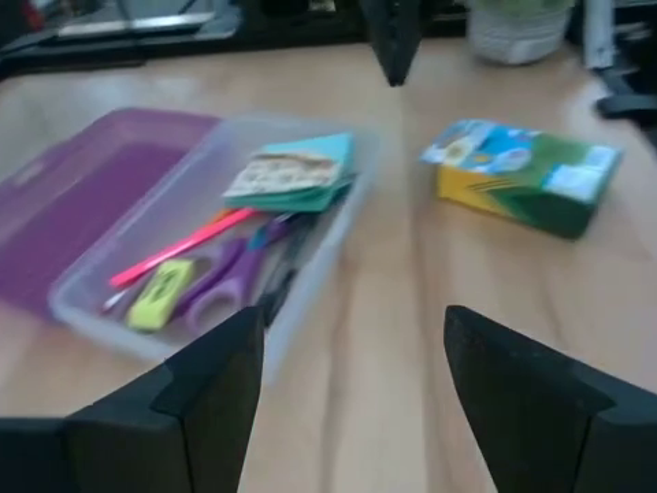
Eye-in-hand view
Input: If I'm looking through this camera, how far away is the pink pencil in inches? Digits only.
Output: 12.1
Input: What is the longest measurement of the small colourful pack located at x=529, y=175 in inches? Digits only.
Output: 4.4
